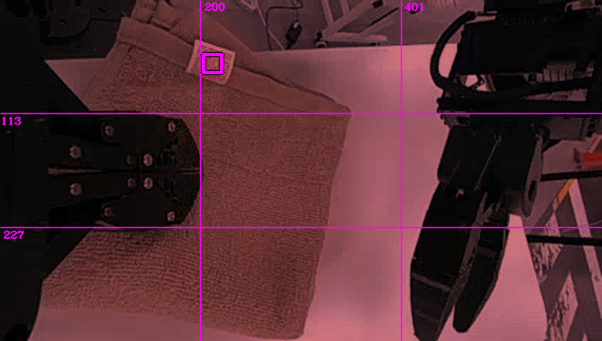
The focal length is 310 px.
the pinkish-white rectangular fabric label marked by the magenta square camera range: 22.6 cm
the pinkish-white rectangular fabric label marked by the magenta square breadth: 2.9 cm
